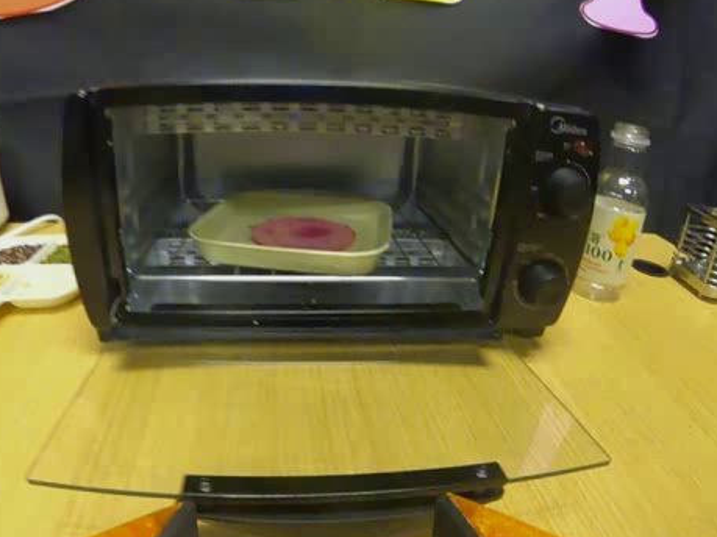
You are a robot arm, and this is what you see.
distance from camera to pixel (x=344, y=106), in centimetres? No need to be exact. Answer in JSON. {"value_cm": 27}
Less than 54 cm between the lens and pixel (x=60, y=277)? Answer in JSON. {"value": true}
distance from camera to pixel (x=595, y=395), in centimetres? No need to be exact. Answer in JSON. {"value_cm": 31}
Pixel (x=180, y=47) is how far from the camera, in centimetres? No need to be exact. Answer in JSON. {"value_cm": 56}
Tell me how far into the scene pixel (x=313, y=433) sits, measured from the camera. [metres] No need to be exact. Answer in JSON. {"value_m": 0.26}
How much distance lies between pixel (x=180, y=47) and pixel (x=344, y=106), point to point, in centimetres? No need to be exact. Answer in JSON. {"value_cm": 43}
